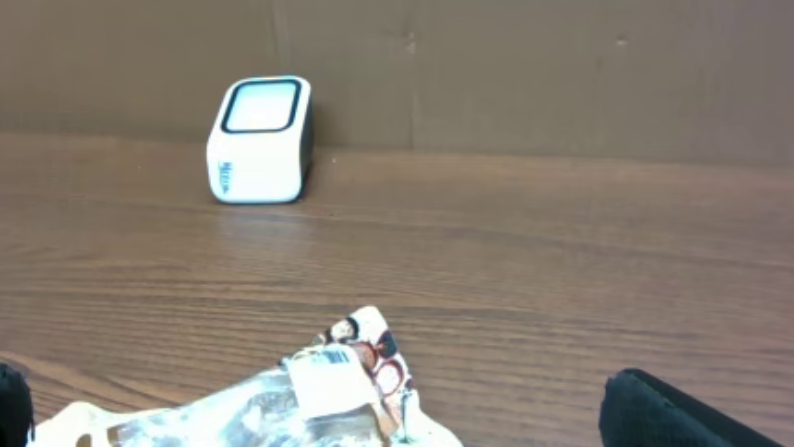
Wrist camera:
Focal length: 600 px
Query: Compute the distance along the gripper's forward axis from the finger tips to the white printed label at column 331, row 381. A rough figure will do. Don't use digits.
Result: Seven inches.
